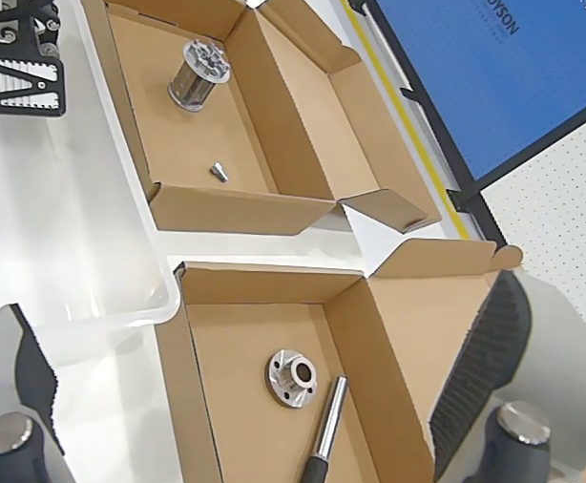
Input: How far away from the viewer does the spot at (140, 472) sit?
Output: approx. 31 centimetres
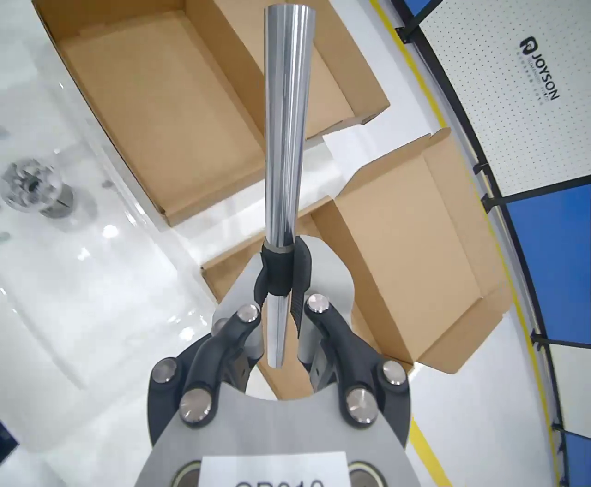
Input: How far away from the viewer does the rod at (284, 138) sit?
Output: approx. 9 centimetres
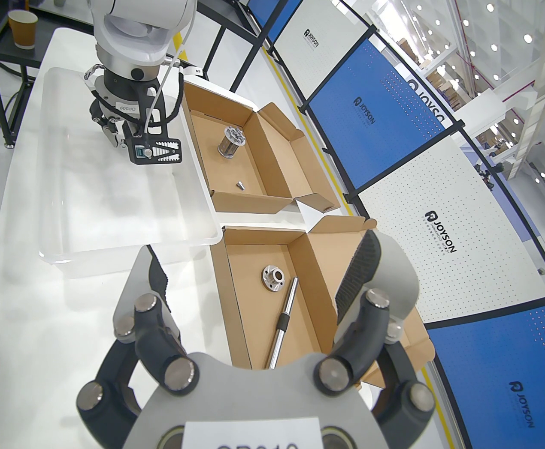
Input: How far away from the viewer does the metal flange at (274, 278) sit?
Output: approx. 42 centimetres
